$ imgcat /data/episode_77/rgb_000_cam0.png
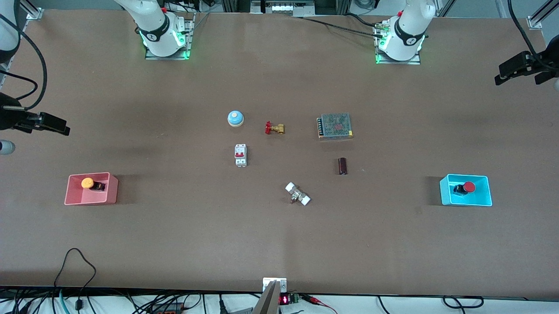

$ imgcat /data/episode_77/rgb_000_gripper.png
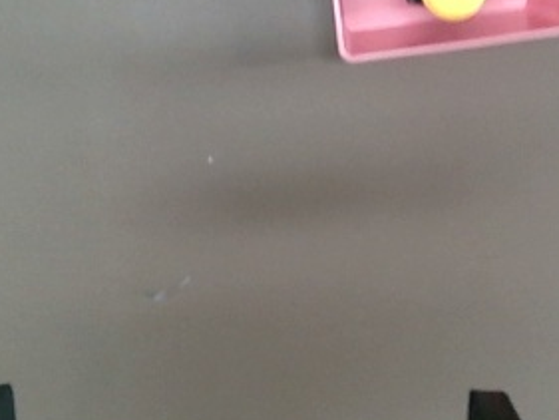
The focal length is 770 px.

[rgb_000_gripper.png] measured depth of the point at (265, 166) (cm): 55
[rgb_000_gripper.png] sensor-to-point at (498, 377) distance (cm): 60
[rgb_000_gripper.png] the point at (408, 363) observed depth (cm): 60
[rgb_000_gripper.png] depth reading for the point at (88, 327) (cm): 59
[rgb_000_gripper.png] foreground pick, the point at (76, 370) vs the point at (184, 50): point at (184, 50)
